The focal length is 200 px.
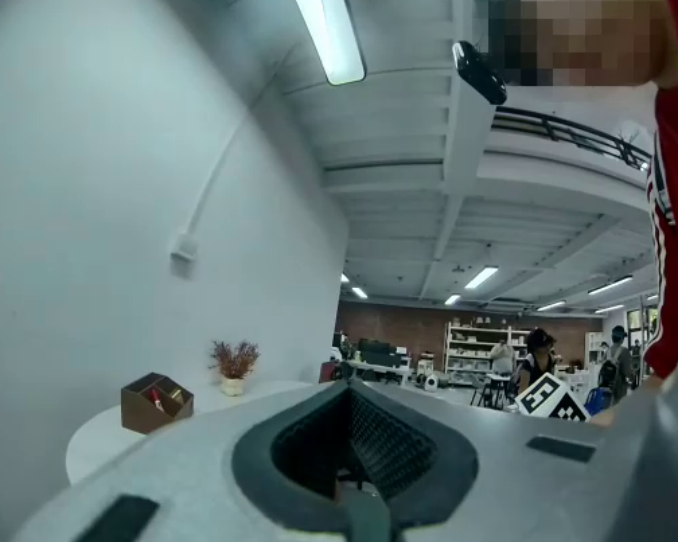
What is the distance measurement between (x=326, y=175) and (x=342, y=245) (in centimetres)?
97.4

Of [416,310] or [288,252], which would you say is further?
[416,310]

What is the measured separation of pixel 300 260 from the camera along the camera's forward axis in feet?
5.506

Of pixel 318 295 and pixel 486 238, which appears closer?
pixel 318 295

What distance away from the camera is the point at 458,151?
3.869 feet

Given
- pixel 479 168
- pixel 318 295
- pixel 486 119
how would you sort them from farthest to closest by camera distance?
pixel 318 295 > pixel 479 168 > pixel 486 119

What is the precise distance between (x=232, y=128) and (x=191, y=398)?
1224 mm

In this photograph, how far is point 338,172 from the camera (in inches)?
76.12

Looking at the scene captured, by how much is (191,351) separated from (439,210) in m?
2.603

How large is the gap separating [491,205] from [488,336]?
419.0 cm

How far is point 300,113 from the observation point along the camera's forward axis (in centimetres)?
135.7

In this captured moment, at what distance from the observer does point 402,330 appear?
16.062 ft

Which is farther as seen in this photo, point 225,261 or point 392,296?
point 392,296

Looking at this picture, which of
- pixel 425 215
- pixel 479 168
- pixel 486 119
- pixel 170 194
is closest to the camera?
pixel 170 194

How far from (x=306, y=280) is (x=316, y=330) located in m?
0.603

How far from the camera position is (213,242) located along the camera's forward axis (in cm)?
87.1

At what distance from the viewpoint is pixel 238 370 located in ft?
2.695

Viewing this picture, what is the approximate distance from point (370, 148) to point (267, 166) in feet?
3.068

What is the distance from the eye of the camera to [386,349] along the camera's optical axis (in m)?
4.100

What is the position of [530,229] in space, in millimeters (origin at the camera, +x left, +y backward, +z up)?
(-2524, -2036, 591)

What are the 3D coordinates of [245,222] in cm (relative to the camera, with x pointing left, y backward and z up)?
(51.8, -106.3, 27.2)

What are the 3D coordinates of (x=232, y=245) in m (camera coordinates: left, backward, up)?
(0.555, -0.986, 0.137)

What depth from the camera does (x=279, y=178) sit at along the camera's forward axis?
1314 mm
